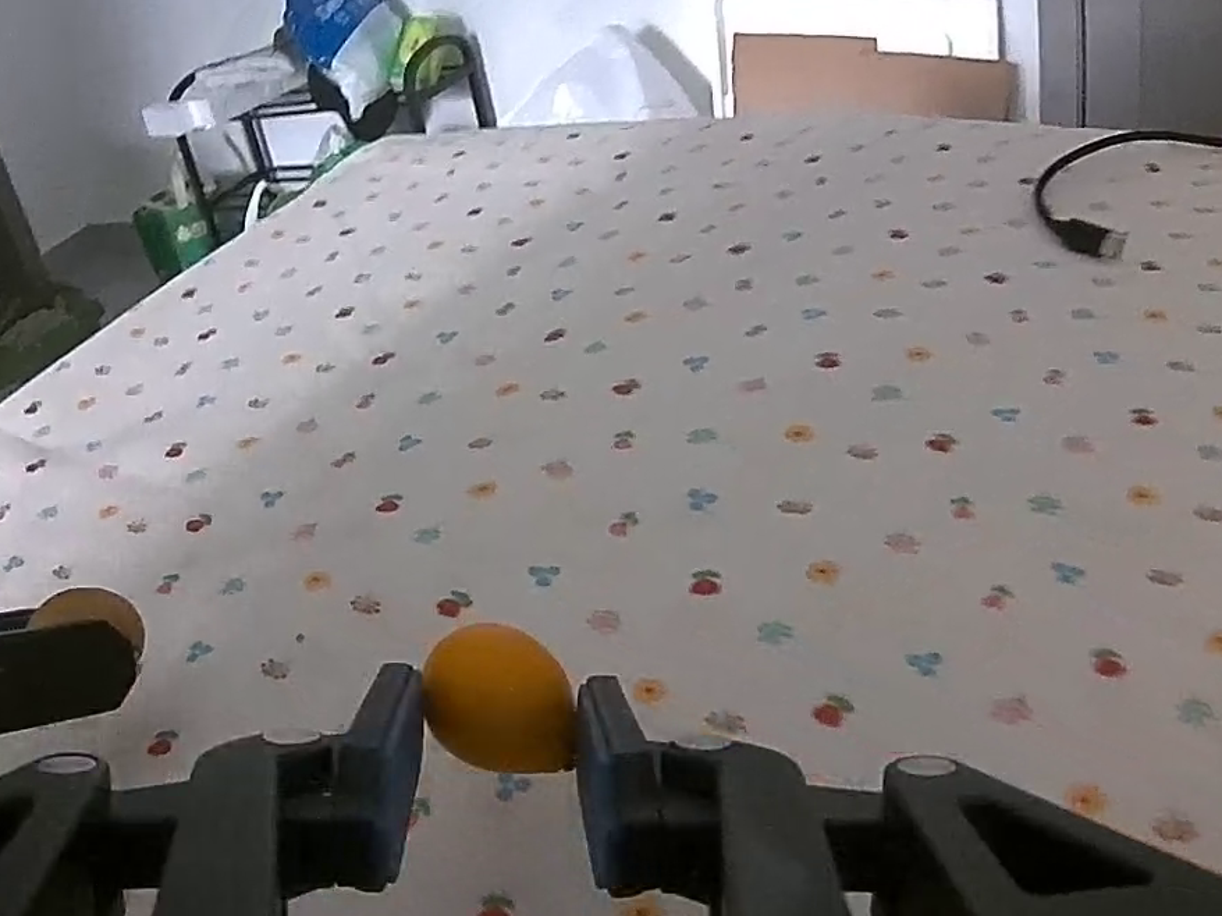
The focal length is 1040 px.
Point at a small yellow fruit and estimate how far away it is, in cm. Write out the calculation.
Position in the image: (496, 692)
Opposite edges: (498, 625), (498, 771)
Size in pixels = 771 - 625 = 146 px
Real size ≈ 1.9 cm
Depth = focal length × real size / size in pixels = 1040 × 1.9 / 146 = 13.5 cm
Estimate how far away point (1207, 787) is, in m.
0.147
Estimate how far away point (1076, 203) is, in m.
0.327
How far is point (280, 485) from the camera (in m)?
0.289
